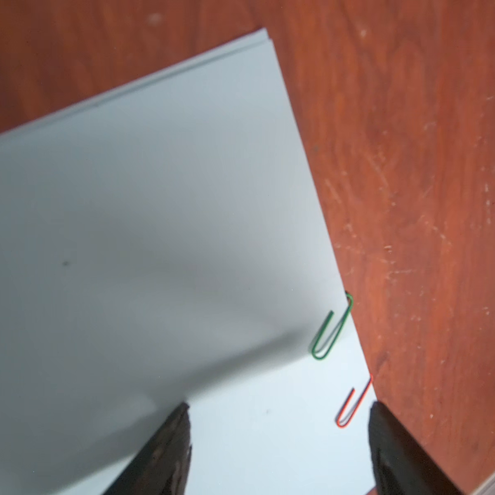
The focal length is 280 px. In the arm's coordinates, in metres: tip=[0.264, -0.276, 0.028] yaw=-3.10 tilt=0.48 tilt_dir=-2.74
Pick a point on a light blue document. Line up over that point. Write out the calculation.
Light blue document: at (106, 257)
Going straight down, the gripper lands at: (268, 388)
Gap right in the image ~ -0.044 m
Gap up in the image ~ 0.056 m
Image right, in the arm's axes = (cos(yaw), sin(yaw)) = (cos(-3.10), sin(-3.10)) = (-0.999, -0.042)
Image up, in the arm's axes = (-sin(yaw), cos(yaw)) = (0.042, -0.999)
Move = gap right * image right + gap up * image up = -0.044 * (-0.999, -0.042) + 0.056 * (0.042, -0.999) = (0.046, -0.054) m
Target = tip + move = (0.264, -0.276) + (0.046, -0.054) = (0.310, -0.330) m
Distance to move = sqrt(0.046**2 + (-0.054)**2) = 0.071 m
Already lined up (within 0.02 m)? 0.071 >= 0.02, so no
